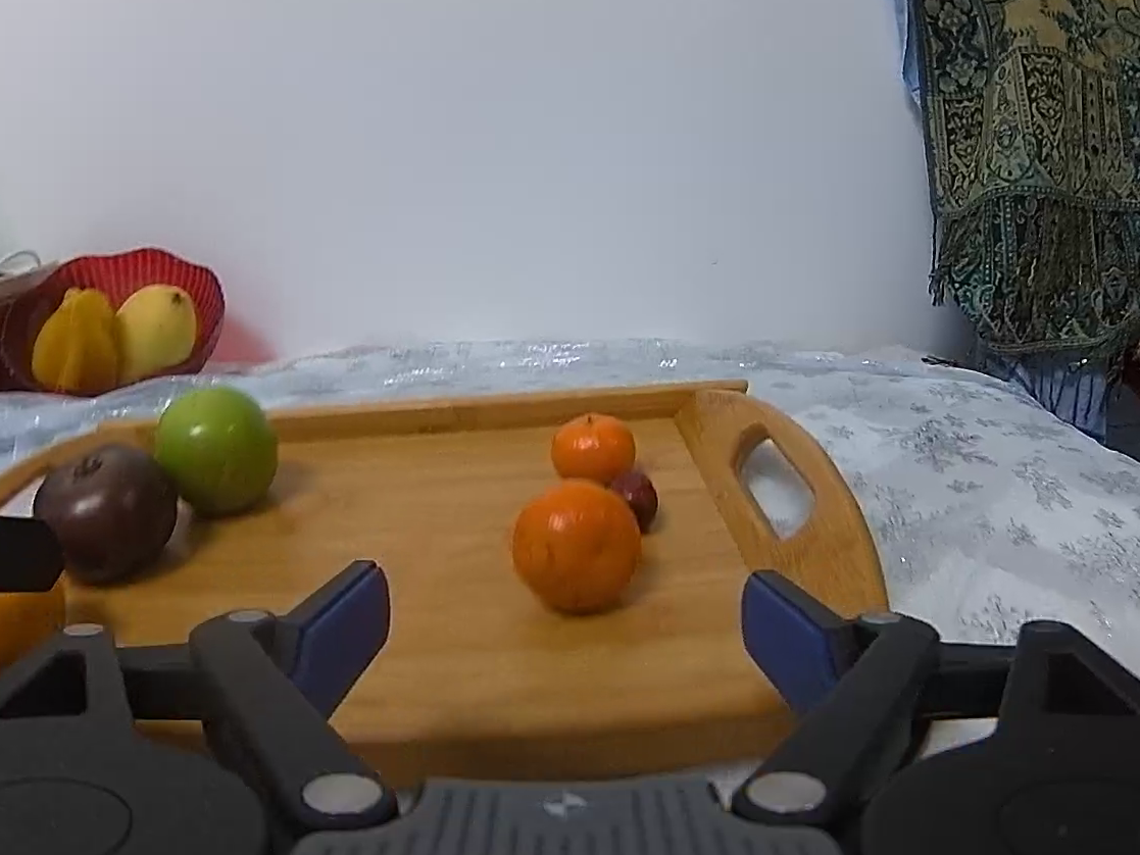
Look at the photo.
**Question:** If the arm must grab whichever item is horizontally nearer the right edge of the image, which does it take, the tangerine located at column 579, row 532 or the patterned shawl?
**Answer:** the patterned shawl

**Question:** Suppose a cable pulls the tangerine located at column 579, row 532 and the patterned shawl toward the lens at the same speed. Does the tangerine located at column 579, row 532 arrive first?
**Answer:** yes

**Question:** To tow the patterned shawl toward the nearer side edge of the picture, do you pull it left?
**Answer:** no

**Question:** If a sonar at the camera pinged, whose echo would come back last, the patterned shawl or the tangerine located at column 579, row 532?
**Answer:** the patterned shawl

